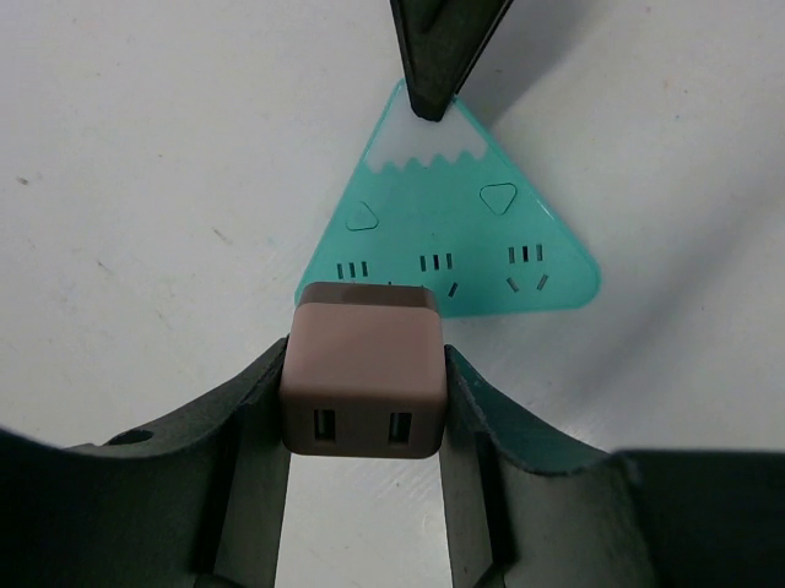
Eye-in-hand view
toward the teal wedge-shaped socket block at 437,213, the camera-relative depth direction for the plug: farther
The plug is the target; the vertical direction the teal wedge-shaped socket block at 437,213 needs to travel in the image is down.
